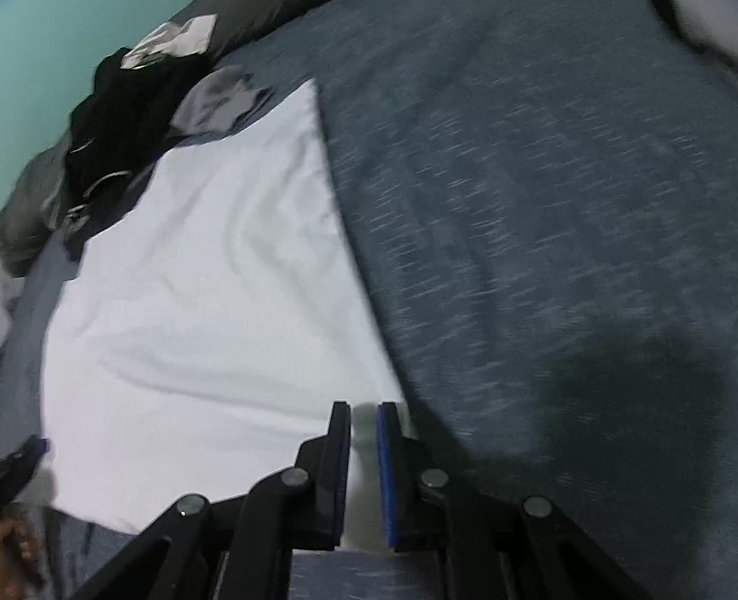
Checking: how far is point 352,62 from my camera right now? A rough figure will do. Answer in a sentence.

Point 352,62 lies at roughly 31 cm from the camera.

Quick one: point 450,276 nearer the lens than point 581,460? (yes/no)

No

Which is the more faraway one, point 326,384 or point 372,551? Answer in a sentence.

Of point 326,384 and point 372,551, the one farther from the camera is point 326,384.

